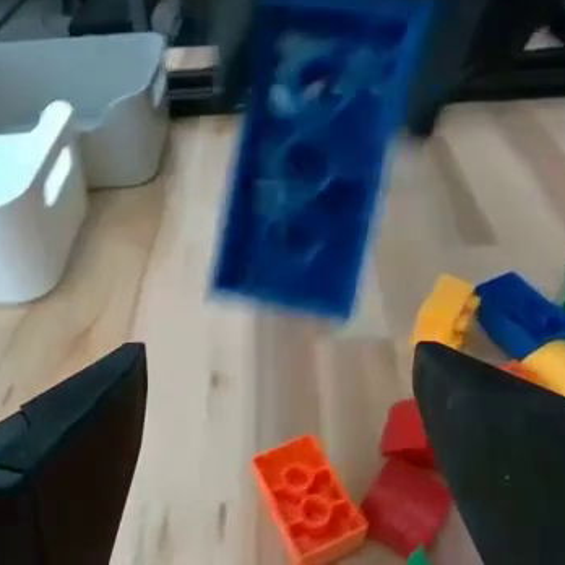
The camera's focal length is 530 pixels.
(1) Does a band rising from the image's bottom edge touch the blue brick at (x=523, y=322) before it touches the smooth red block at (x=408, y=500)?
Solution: No.
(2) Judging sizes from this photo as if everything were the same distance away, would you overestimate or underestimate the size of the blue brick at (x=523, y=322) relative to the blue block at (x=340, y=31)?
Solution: Underestimate.
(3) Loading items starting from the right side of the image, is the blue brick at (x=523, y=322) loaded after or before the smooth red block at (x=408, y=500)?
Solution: Before.
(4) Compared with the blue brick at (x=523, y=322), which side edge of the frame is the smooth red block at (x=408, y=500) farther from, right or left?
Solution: Right.
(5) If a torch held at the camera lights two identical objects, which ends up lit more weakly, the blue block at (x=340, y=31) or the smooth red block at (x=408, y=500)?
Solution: The smooth red block.
